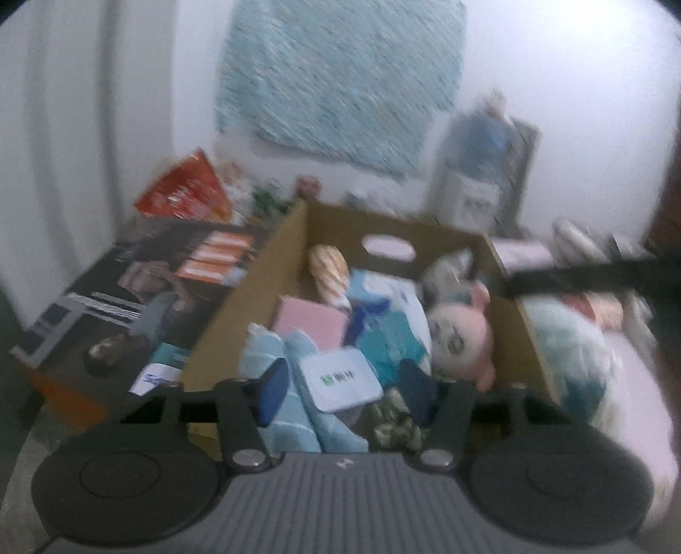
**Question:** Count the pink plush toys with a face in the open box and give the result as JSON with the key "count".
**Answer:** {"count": 1}

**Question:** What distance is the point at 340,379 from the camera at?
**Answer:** Around 0.273 meters.

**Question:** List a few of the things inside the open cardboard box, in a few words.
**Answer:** pink plush toy, light-blue cloth, pink item, white rounded-square item

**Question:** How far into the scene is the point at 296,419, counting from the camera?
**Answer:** Around 0.245 meters.

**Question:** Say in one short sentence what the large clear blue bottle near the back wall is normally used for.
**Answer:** It is normally used for holding drinking water.

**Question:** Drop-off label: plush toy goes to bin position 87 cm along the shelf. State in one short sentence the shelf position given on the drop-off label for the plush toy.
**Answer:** The plush toy goes at 87 cm along the shelf.

